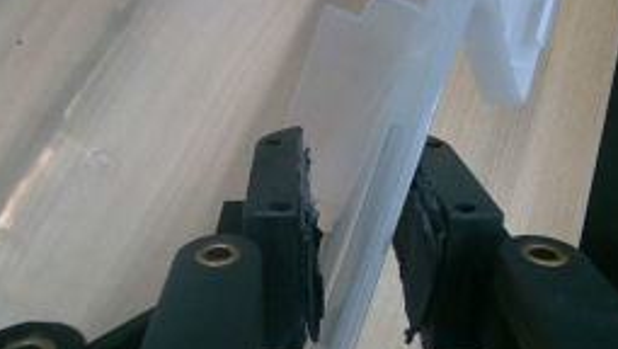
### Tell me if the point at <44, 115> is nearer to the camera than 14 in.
Yes

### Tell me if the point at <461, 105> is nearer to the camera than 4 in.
No

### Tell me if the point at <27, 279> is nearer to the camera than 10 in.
Yes

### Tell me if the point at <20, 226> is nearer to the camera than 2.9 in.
No

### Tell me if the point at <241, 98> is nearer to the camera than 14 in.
Yes

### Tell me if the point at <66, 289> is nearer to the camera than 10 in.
Yes

